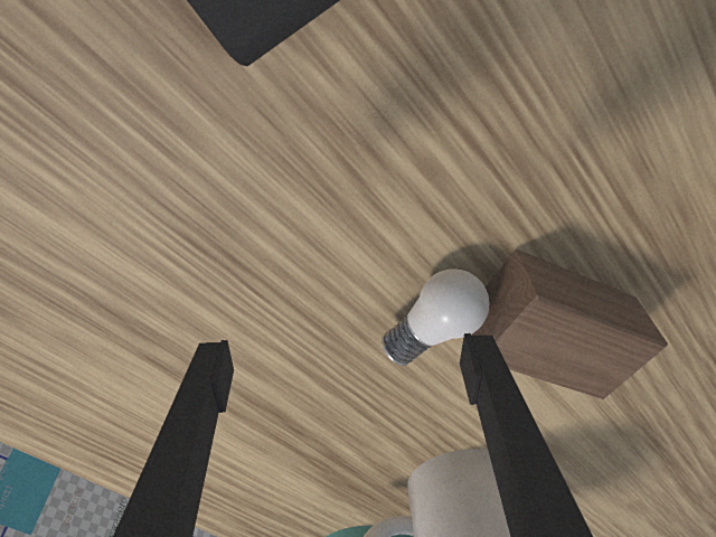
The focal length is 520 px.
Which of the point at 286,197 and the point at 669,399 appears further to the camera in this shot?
the point at 669,399

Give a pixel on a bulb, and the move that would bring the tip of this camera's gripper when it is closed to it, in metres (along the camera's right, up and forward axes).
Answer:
(439, 316), offset (0.034, 0.004, 0.062)

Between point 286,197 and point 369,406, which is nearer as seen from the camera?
point 286,197

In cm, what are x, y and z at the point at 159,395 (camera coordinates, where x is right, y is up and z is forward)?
(-10.0, -6.4, 26.2)

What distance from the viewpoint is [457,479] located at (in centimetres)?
28.9

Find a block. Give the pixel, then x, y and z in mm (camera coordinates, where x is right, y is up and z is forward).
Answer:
(567, 327), at (80, -22, 197)

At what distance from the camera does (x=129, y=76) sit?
16.4 centimetres

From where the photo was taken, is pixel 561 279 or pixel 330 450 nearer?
pixel 561 279

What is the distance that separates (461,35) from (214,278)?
0.132 m

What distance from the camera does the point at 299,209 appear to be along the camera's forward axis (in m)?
0.197

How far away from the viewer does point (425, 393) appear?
0.268 meters

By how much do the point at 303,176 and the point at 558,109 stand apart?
0.091m

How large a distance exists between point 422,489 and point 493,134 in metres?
0.210

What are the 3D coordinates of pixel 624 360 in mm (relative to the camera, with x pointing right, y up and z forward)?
(108, -37, 211)

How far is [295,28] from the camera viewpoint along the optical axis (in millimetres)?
140

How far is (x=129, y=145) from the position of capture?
0.179 m

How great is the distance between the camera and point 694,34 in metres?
0.162

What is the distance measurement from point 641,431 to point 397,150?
0.752 feet

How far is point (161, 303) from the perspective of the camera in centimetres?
22.4
